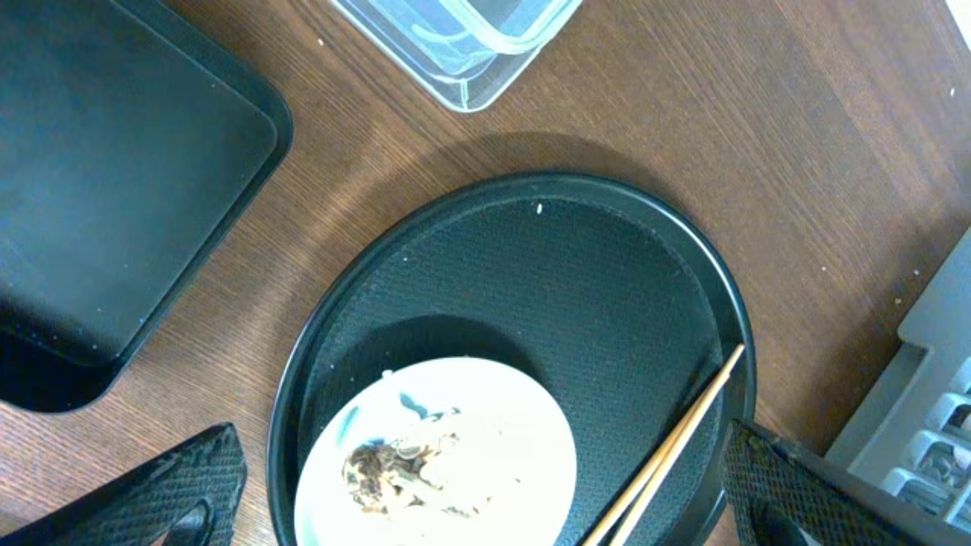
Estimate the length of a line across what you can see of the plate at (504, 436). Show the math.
True size ≈ 18.4 cm
Edge pixels: (311, 451), (575, 451)
Size in the image = 575 - 311 = 264 px
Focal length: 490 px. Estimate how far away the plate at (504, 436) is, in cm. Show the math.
Distance from the camera = focal length · true size / size in the image = 490 · 18.4 / 264 = 34.2 cm
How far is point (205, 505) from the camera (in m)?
0.083
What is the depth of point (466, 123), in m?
0.312
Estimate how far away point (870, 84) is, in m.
0.423
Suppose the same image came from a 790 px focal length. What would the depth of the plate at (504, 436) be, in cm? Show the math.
Distance from the camera = focal length · true size / size in the image = 790 · 18.4 / 264 = 55.1 cm
